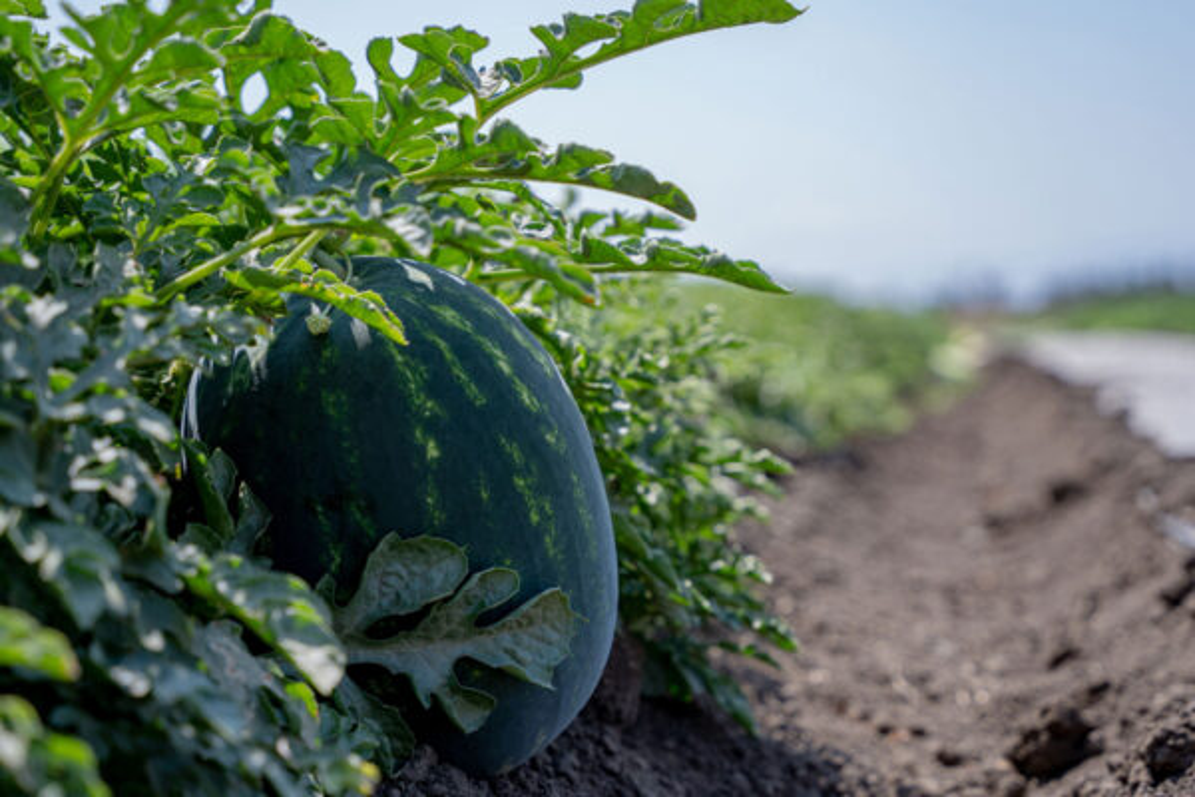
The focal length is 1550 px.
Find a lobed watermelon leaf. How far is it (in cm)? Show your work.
Location: (451, 624)
Opposite edges: (323, 586), (564, 658)
Apparent size = sqrt((564 - 323)**2 + (658 - 586)**2) = 252 px
Real size ~ 13.6 cm
Distance = focal length * real size / apparent size = 1550 * 13.6 / 252 = 83.7 cm
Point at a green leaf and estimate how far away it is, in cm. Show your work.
Location: (548, 166)
Opposite edges: (441, 150), (684, 192)
Apparent size = sqrt((684 - 441)**2 + (192 - 150)**2) = 247 px
Real size ~ 13.3 cm
Distance = focal length * real size / apparent size = 1550 * 13.3 / 247 = 83.5 cm
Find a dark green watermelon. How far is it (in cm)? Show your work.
Location: (429, 469)
Opposite edges: (293, 305), (600, 672)
Apparent size = sqrt((600 - 293)**2 + (672 - 305)**2) = 478 px
Real size ~ 26.6 cm
Distance = focal length * real size / apparent size = 1550 * 26.6 / 478 = 86.3 cm
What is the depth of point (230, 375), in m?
0.874
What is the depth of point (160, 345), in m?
0.734
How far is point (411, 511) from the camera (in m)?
0.849
